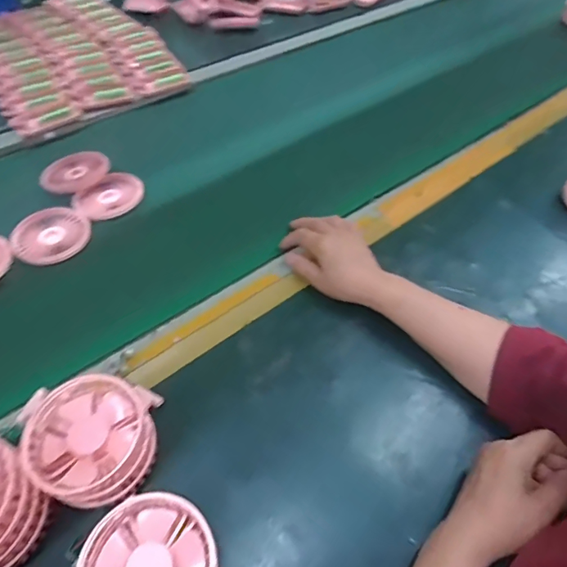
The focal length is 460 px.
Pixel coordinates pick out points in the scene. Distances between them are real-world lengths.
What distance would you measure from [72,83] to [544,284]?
2.579 feet

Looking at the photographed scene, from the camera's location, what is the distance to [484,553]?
0.358m

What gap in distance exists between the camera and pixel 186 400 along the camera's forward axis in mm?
461

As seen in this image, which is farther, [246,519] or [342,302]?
[342,302]

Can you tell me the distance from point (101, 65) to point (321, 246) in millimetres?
592

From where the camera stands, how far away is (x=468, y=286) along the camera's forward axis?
1.864 feet

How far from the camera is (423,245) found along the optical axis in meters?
0.596

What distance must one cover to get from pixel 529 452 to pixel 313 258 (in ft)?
0.937

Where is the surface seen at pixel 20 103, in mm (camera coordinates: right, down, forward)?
(-424, -292, 750)

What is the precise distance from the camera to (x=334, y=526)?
42.2 cm

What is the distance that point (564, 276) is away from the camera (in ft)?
1.868

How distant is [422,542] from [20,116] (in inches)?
30.90

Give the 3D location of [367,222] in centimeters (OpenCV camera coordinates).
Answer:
(11.3, -8.3, 61.2)

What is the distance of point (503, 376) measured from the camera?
45.3 cm

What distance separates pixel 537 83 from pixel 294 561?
929 millimetres

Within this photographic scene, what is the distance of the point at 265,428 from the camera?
0.461 m

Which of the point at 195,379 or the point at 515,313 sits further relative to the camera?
the point at 515,313

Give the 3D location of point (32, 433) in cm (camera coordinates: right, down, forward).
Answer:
(-19.9, 11.8, 38.2)

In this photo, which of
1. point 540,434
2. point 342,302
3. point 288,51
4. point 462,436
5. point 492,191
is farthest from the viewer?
point 288,51

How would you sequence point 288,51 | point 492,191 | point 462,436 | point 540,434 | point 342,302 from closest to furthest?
point 540,434 → point 462,436 → point 342,302 → point 492,191 → point 288,51

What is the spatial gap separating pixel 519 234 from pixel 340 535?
1.428 feet

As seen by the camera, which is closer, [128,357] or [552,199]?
[128,357]

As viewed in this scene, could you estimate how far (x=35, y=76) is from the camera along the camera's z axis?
795mm
